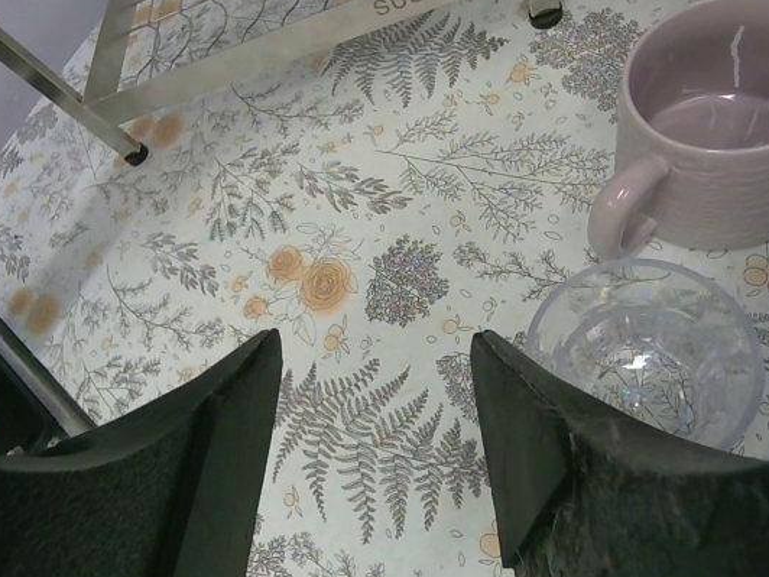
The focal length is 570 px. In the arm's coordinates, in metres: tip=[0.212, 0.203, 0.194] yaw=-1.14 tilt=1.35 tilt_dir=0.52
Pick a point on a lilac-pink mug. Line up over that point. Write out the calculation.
Lilac-pink mug: at (719, 55)
Going straight down, the gripper lands at: (522, 448)
Error right in the picture ~ 0.131 m
Error up in the picture ~ 0.173 m
Picture right, in the arm's axes = (cos(yaw), sin(yaw)) = (cos(-1.14), sin(-1.14)) = (0.418, -0.909)
Picture up, in the arm's axes = (-sin(yaw), cos(yaw)) = (0.909, 0.418)
Move = error right * picture right + error up * picture up = 0.131 * (0.418, -0.909) + 0.173 * (0.909, 0.418) = (0.212, -0.047) m
Target = tip + move = (0.212, 0.203) + (0.212, -0.047) = (0.424, 0.156) m
Length of the move = sqrt(0.212**2 + (-0.047)**2) = 0.217 m
Lined up already (within 0.02 m)? 0.217 >= 0.02, so no
